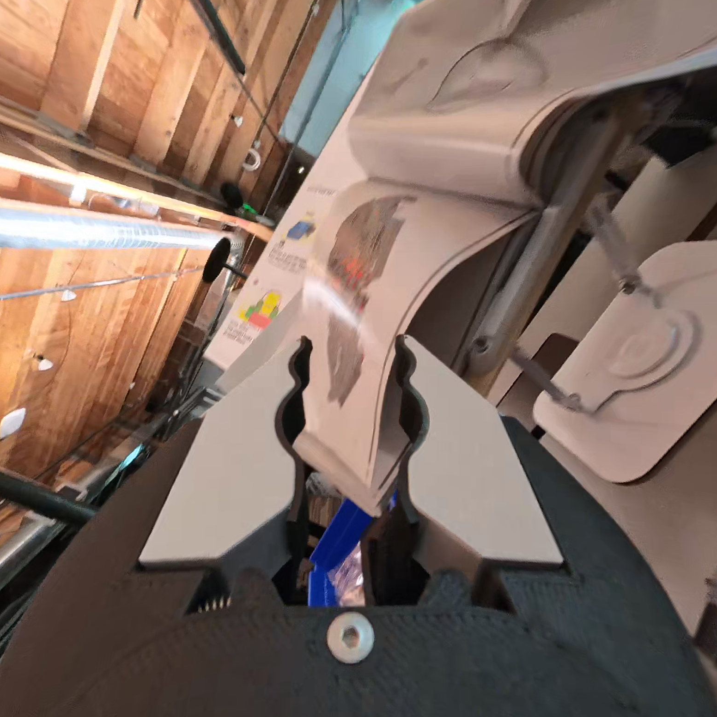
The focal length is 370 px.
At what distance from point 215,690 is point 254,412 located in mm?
59

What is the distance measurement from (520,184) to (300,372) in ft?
0.72

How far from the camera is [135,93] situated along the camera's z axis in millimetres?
3652

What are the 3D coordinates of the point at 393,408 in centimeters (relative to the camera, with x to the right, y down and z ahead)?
(2.6, 3.9, 27.9)

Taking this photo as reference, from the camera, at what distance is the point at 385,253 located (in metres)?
0.29

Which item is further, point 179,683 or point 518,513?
point 518,513

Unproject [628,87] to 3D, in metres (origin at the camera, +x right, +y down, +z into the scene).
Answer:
(0.188, -0.188, 0.274)

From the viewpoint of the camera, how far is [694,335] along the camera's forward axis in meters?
0.32

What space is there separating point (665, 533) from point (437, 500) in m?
0.29

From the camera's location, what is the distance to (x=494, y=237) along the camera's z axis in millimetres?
257

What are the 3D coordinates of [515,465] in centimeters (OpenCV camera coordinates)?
(3.4, 2.3, 7.9)

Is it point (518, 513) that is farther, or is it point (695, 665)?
point (518, 513)

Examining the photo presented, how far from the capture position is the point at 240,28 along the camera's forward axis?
478.6 cm

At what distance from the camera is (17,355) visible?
128.22 inches

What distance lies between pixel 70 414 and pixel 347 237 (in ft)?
19.05

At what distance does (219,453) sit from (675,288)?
44.1 cm

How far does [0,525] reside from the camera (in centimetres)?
460.1

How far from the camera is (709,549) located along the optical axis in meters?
0.23

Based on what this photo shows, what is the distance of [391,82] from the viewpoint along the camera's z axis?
0.33 meters

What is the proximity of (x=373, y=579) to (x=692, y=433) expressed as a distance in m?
0.32
